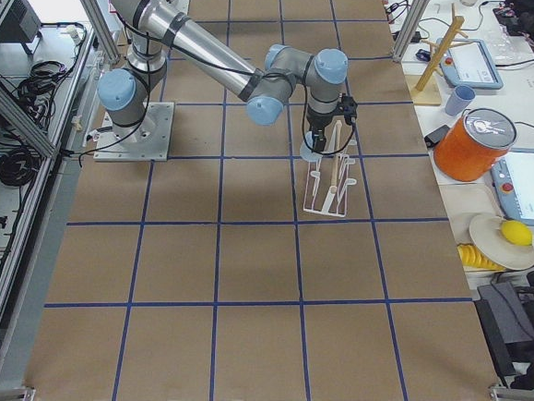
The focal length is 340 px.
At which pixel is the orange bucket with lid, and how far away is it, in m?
(468, 146), 1.078 m
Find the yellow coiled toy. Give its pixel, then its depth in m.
(469, 256), 1.041 m
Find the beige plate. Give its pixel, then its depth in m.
(488, 237), 1.071 m
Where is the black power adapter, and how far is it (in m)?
(429, 140), 1.261 m
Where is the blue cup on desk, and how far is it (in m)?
(462, 95), 1.308 m
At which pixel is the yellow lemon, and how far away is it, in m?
(519, 234), 1.034 m
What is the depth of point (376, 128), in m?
1.231
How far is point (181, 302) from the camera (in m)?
0.947
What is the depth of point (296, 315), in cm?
92.9
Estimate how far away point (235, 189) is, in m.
1.119
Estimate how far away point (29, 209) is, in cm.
180.7
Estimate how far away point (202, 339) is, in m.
0.902
